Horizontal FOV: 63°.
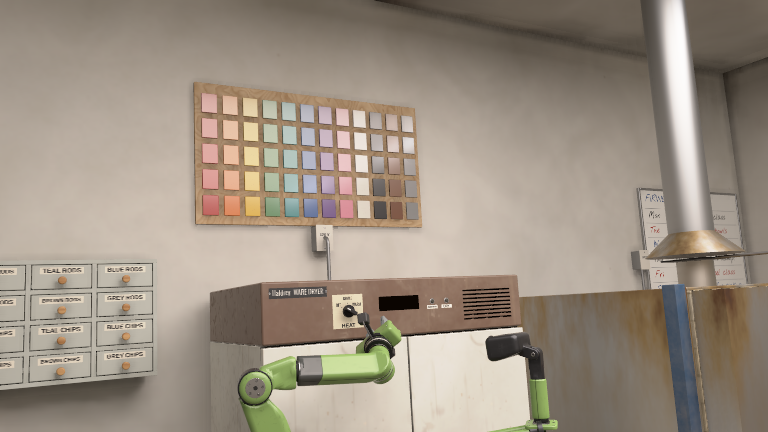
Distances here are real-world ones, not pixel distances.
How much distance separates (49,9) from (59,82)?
0.241 metres

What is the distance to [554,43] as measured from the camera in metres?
3.105

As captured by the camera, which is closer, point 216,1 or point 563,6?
point 216,1

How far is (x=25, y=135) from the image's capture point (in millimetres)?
1931

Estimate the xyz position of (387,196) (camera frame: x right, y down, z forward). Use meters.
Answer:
(0.014, -0.077, 2.502)

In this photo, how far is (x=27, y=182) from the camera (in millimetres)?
1915

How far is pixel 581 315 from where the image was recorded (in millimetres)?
2138

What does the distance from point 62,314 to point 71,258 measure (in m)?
0.245

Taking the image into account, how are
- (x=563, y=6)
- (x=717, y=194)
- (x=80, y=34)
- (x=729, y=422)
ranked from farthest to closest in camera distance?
(x=717, y=194)
(x=563, y=6)
(x=80, y=34)
(x=729, y=422)

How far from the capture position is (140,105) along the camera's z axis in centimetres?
210.9

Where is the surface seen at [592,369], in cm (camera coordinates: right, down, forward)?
(68.9, 50.7, 209.1)

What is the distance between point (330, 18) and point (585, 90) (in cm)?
138.9

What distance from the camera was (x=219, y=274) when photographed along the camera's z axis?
7.056ft

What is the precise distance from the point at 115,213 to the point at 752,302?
1916 mm

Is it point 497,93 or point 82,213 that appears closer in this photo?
point 82,213

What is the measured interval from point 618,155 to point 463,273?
1.164 metres

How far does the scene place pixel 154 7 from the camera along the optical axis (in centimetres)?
218.1

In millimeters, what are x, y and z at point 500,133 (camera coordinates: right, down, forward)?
(524, -371, 2850)

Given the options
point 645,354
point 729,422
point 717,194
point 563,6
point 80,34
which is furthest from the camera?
point 717,194

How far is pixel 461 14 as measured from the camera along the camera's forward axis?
110.21 inches

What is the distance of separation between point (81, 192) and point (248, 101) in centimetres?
64.1

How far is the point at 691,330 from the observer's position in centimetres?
178.8

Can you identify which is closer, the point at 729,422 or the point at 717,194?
the point at 729,422
